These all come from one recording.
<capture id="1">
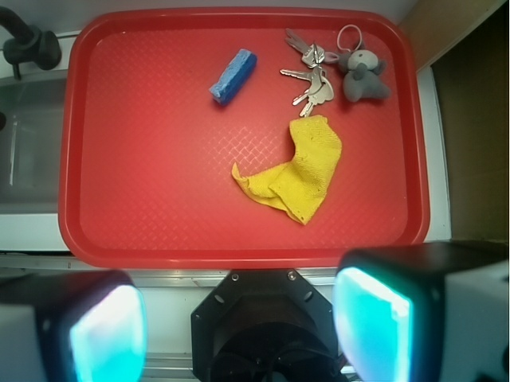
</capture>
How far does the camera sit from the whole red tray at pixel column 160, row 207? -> 29.3 cm.
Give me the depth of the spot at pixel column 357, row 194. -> 29.7 cm.
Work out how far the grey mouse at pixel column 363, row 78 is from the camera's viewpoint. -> 27.8 cm.
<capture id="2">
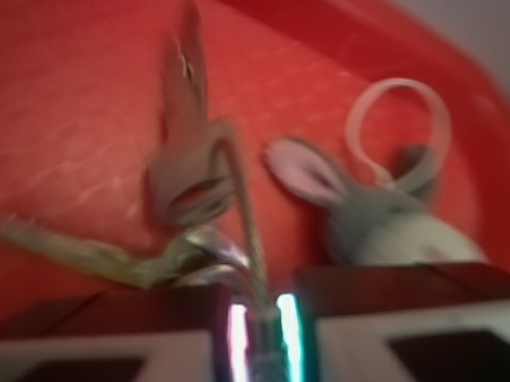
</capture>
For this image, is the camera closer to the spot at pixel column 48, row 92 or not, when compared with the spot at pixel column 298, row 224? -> Yes.
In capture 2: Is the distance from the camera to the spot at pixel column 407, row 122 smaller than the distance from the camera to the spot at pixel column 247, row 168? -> No.
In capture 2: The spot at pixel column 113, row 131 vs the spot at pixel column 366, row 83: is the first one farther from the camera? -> No.
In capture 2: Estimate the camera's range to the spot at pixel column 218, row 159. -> 9.4 cm.
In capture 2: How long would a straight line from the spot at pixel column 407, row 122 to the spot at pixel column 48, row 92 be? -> 11.1 cm.
